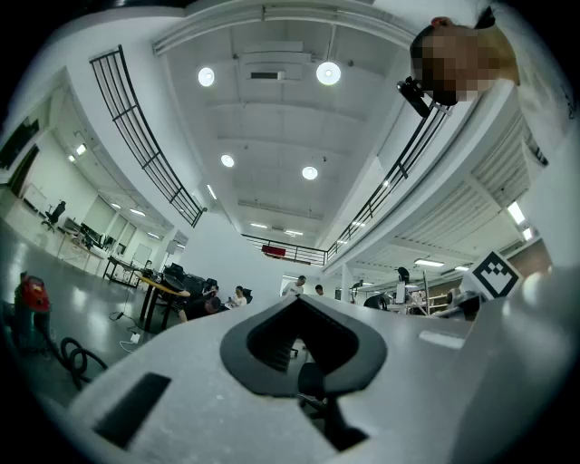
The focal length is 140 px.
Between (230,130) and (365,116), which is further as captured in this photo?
(230,130)

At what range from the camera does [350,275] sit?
3.747 meters

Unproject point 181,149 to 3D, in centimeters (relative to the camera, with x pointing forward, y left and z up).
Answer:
(369.3, 402.3, 294.7)

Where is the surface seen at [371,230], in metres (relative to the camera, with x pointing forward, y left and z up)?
(2.735, -1.694, -0.006)

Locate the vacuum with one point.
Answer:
(32,296)

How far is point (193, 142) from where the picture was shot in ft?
12.627

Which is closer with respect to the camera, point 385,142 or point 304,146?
point 385,142

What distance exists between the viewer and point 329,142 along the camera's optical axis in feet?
13.769

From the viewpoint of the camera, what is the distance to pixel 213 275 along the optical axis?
3965 millimetres

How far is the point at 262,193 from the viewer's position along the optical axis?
6992 mm

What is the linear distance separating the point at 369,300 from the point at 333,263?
3.949 metres

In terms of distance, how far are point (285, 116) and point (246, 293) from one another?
5470mm

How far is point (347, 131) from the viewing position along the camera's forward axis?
12.174 feet

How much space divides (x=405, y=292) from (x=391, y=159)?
290.2 centimetres

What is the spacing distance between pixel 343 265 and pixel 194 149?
266.85 inches

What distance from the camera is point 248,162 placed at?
17.938 ft

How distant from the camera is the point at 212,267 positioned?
13.404 feet

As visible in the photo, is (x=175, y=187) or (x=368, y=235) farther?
(x=175, y=187)
